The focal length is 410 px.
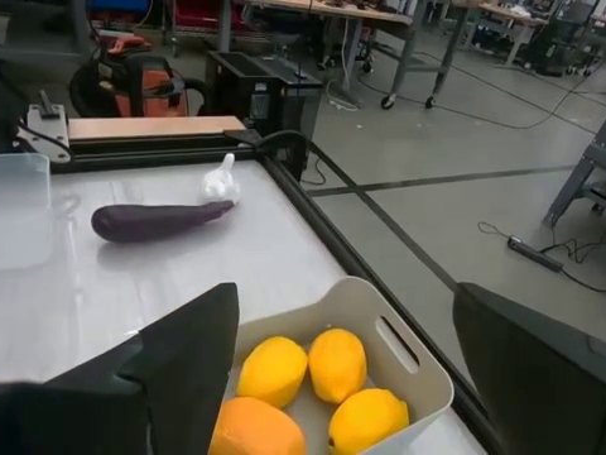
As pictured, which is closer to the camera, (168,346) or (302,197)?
(168,346)

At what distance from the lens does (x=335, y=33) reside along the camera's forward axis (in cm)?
360.2

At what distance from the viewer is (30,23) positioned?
8.175 feet

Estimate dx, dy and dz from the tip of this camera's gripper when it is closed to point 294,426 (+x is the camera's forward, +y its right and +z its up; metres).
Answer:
(0.181, -0.018, -0.123)

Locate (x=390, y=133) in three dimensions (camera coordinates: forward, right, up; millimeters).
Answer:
(3279, 706, 755)

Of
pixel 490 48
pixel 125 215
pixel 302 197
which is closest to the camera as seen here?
pixel 125 215

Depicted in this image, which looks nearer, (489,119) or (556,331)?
(556,331)

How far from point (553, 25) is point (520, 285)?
195.54 inches

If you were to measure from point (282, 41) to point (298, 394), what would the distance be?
3637 millimetres

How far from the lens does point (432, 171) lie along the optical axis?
2.83 m

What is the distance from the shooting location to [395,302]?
45.3cm

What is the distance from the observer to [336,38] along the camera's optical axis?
3631 mm

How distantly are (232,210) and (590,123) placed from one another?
206.12 inches

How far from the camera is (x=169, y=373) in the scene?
0.07 meters

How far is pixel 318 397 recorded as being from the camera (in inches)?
13.92

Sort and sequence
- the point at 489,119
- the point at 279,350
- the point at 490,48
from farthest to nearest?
the point at 490,48, the point at 489,119, the point at 279,350

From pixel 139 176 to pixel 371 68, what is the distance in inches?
162.93

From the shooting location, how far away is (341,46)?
368.5 cm

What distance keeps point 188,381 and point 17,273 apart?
439 millimetres

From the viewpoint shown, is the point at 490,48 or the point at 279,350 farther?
the point at 490,48

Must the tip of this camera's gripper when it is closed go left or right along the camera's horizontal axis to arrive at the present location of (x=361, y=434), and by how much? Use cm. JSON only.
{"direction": "right", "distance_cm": 3.0}

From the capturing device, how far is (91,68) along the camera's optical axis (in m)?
1.95

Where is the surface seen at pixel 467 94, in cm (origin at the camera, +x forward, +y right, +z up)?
(460.0, 187.1, 151.0)

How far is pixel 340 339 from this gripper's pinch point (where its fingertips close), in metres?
0.26

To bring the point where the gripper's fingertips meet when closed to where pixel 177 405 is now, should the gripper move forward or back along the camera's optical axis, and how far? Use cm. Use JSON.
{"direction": "back", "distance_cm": 4.1}

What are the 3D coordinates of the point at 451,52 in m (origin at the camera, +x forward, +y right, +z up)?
(3.851, 1.410, 1.660)

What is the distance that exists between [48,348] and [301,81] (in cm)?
211.0
